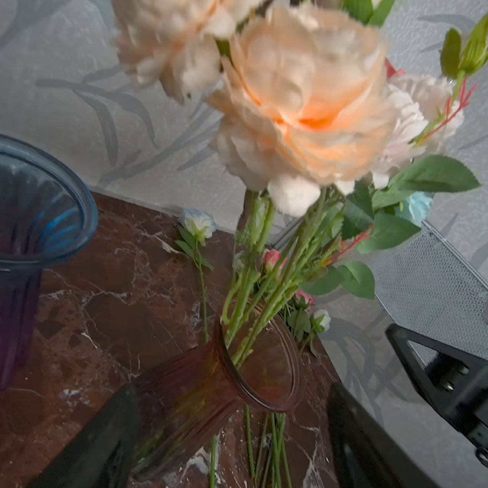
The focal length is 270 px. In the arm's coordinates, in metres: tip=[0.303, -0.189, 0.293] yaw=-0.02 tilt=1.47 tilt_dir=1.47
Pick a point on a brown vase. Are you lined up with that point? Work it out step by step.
Brown vase: at (190, 392)
Going straight down, the gripper lands: below the picture
Offset right in the picture: about 0.065 m
Offset up in the picture: about 0.082 m
Picture right, in the arm's axes = (cos(yaw), sin(yaw)) = (cos(-0.02), sin(-0.02)) = (1.000, -0.020)
Picture up, in the arm's axes = (-sin(yaw), cos(yaw)) = (0.020, 1.000)
Move = offset right * picture right + offset up * picture up = 0.065 * (1.000, -0.020) + 0.082 * (0.020, 1.000) = (0.067, 0.081) m
Goal = tip + move = (0.303, -0.189) + (0.067, 0.081) = (0.370, -0.108) m
Length of the move = sqrt(0.067^2 + 0.081^2) = 0.105 m
Lined up (within 0.02 m)? 0.105 >= 0.02, so no
